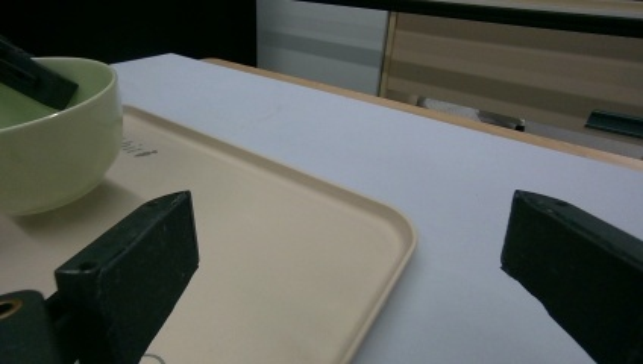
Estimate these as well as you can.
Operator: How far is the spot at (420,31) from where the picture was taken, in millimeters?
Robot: 1326 millimeters.
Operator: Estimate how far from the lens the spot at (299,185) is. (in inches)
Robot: 10.7 inches.
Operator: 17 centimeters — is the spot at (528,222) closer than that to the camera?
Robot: Yes.
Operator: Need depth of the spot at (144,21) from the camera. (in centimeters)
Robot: 107.0 centimeters.
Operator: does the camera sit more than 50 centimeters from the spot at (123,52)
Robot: Yes.
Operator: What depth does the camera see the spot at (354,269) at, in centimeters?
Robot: 20.1 centimeters.
